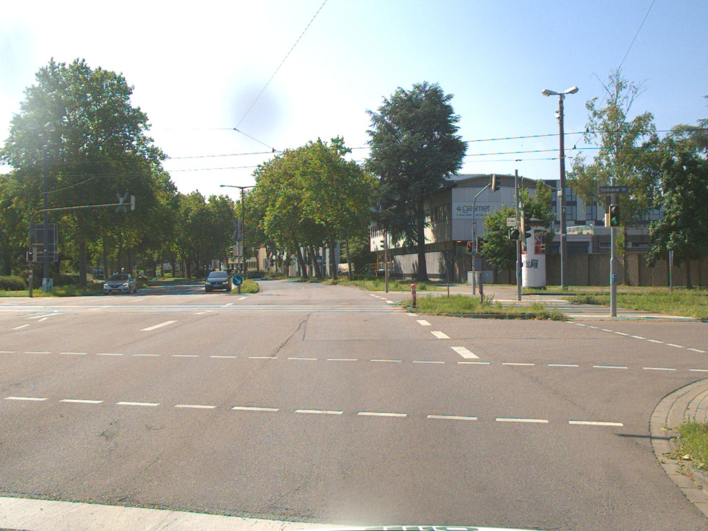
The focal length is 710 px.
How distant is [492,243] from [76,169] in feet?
106

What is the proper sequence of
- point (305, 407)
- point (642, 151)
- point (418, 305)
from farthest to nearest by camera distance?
point (642, 151) > point (418, 305) > point (305, 407)

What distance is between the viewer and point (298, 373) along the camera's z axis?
10.2 metres

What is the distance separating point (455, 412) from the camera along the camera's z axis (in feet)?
24.4

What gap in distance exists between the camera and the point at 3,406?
7892 millimetres

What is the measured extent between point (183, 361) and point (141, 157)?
5518 cm

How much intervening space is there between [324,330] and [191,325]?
396 cm

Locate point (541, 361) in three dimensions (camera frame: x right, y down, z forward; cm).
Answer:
(297, 145, 1122)

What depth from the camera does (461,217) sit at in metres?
66.4

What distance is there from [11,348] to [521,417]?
10.4m

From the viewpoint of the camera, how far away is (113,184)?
57418 millimetres

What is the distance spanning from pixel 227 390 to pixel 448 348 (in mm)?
5330

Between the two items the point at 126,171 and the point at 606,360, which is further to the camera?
the point at 126,171

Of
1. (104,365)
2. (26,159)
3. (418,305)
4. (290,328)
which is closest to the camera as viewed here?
(104,365)

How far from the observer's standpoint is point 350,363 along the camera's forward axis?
11.2m

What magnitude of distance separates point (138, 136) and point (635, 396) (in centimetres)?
5964

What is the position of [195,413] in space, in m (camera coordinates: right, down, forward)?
(-1.64, 1.46, 7.47)

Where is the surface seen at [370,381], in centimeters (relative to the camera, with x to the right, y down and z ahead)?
(22, 145, 936)

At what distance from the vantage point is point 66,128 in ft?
214

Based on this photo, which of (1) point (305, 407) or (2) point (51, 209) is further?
(2) point (51, 209)

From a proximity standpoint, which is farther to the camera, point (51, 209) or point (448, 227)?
point (448, 227)

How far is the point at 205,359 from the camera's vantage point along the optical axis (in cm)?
1185

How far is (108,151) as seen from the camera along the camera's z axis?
2384 inches
